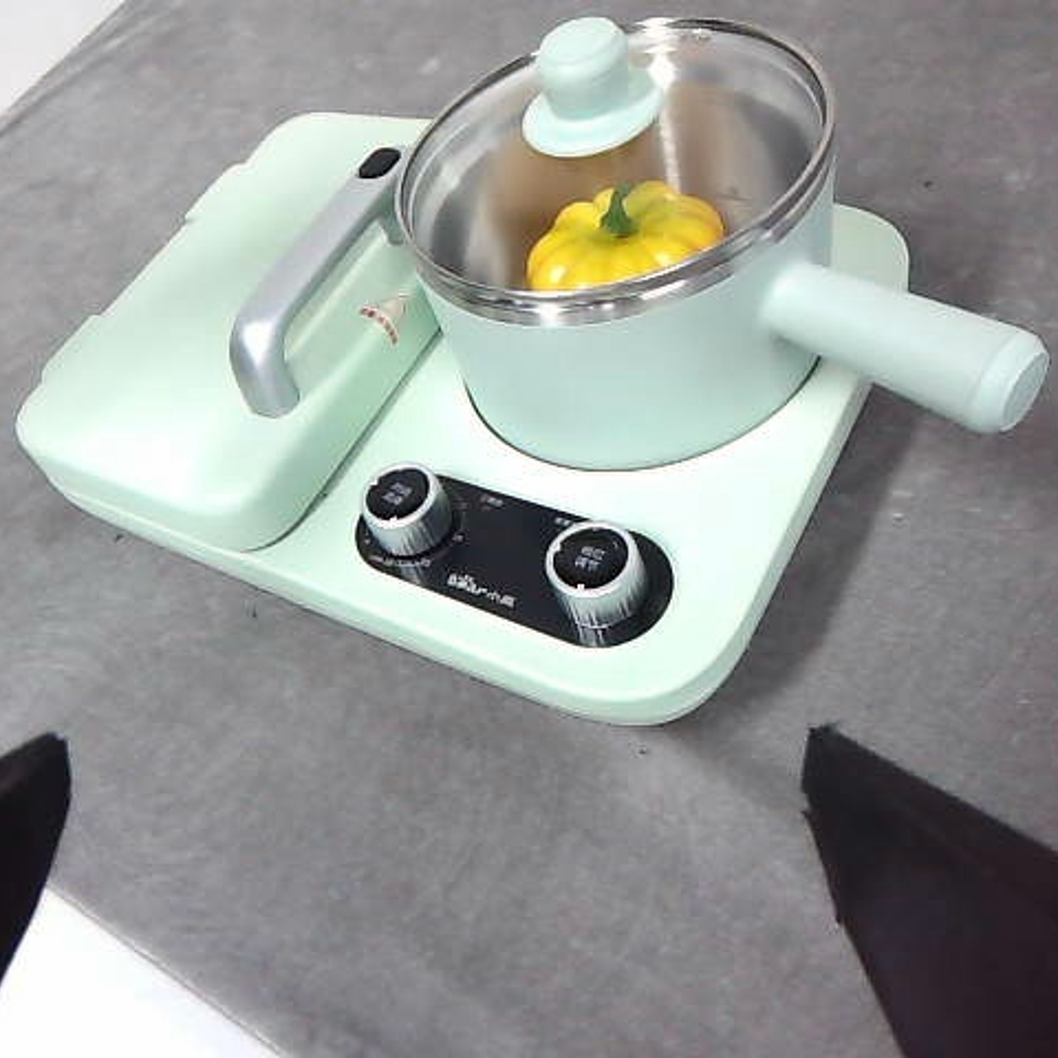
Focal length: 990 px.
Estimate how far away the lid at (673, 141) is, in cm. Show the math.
Real span ≈ 15.3 cm
Opposite edges: (408, 237), (827, 86)
Apparent span = √((827 − 408)² + (237 − 86)²) = 445 px
Distance = focal length × real span ÷ apparent span = 990 × 15.3 ÷ 445 = 34.0 cm
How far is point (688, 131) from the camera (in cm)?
38.7
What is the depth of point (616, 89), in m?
0.327
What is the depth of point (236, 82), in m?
0.805
